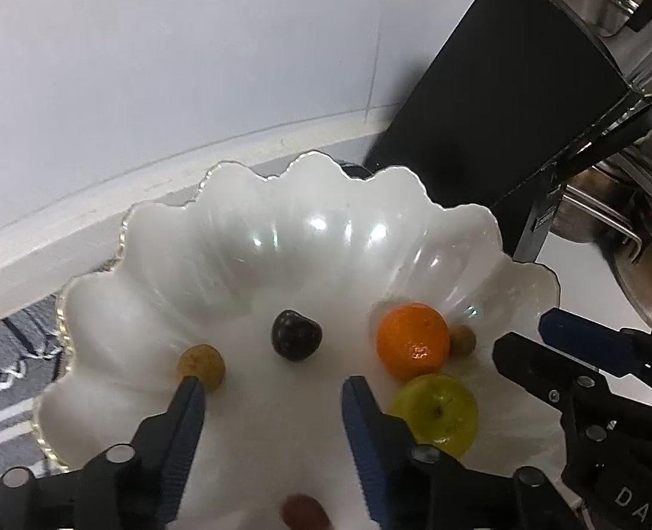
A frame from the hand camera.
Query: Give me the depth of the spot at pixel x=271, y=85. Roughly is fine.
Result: That's 25 centimetres.
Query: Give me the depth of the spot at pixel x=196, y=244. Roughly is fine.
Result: That's 21 centimetres.
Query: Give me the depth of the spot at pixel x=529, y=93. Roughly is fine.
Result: That's 18 centimetres.
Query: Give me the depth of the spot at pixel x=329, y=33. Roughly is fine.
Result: That's 25 centimetres.
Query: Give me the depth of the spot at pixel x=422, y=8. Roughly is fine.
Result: That's 28 centimetres.
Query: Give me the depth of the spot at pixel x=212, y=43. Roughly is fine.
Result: That's 20 centimetres.
